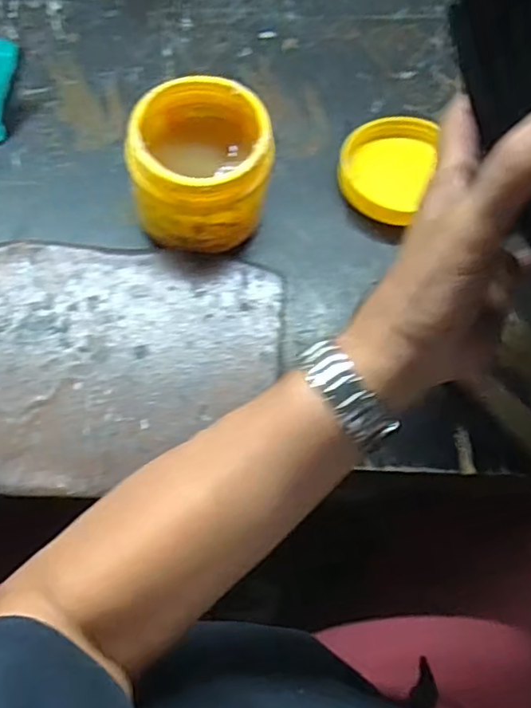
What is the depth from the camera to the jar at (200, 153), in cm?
41.0
